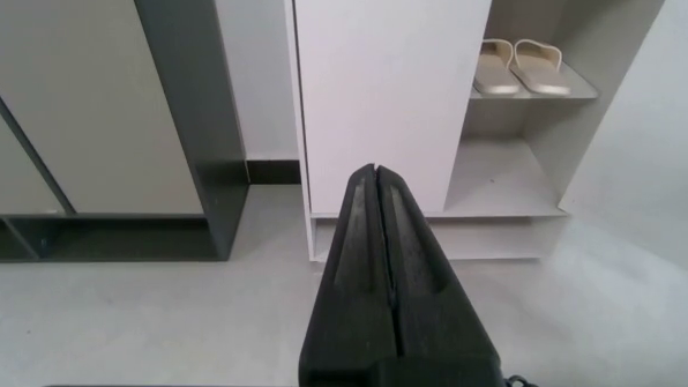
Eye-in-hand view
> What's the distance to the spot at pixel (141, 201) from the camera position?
66.5 cm.
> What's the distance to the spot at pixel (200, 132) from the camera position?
64.3 cm.
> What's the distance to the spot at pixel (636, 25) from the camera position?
50.8 cm.
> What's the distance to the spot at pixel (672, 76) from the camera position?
49.6 cm.
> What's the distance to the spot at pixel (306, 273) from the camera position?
77.0 cm.
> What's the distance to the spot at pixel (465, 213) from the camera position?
70.6 cm.
